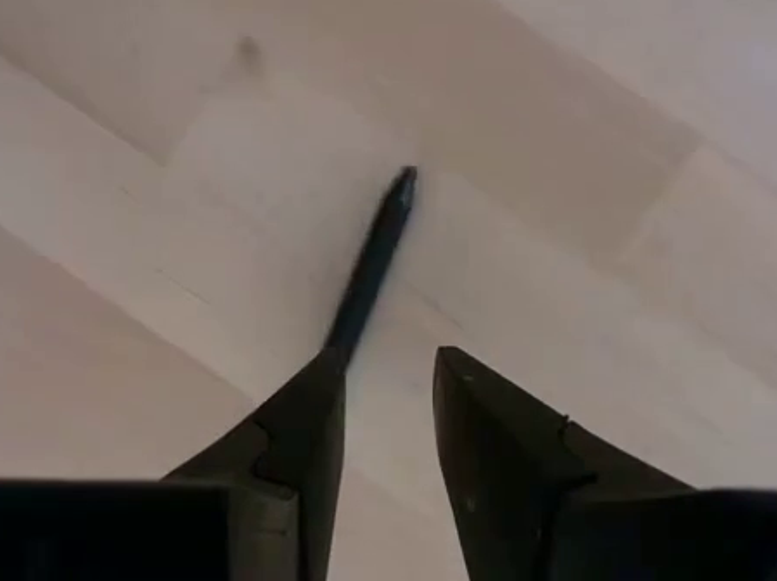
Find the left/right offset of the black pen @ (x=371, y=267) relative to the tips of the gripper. Seen from the wrist camera, the black pen @ (x=371, y=267) is offset from the fingertips by 0.1 cm left.
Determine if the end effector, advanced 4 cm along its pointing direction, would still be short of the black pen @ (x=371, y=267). Yes
